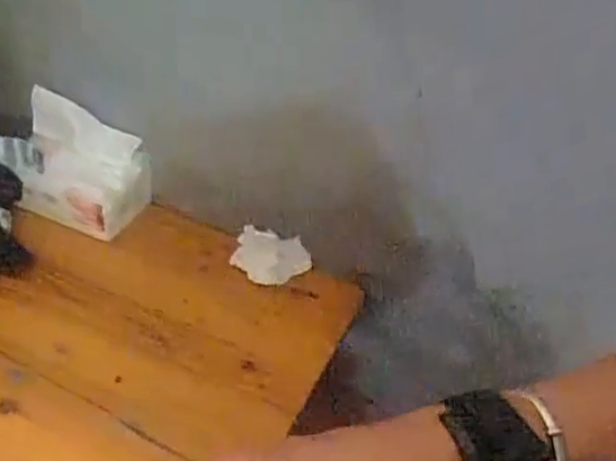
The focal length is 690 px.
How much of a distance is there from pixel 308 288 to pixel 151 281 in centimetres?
15.7

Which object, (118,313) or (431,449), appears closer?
(431,449)

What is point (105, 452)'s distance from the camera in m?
0.531

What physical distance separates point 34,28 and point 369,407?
48.5cm

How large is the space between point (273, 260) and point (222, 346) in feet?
0.339

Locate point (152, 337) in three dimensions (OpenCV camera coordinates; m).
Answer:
(-0.144, 0.100, 0.630)

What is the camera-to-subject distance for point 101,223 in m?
0.689

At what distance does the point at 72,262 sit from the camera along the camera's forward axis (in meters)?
0.675

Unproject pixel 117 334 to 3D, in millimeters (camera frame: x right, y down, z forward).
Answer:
(-176, 96, 625)

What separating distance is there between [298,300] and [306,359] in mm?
64

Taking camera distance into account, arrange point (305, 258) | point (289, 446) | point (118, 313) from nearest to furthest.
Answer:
1. point (289, 446)
2. point (118, 313)
3. point (305, 258)

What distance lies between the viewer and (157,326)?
638mm

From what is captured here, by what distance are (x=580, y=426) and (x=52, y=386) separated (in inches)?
16.52

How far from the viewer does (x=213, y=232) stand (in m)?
0.713

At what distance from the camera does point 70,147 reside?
0.681 m

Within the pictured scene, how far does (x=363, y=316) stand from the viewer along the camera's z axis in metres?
0.679

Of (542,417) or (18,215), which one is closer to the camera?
(542,417)

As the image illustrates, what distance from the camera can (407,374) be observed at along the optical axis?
0.650 metres

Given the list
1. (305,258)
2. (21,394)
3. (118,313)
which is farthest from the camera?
(305,258)

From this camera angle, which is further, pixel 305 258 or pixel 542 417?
pixel 305 258

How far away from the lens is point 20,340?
605mm

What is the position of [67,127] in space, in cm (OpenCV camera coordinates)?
(-23.8, -10.2, 67.2)

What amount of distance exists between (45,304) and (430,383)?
0.373m
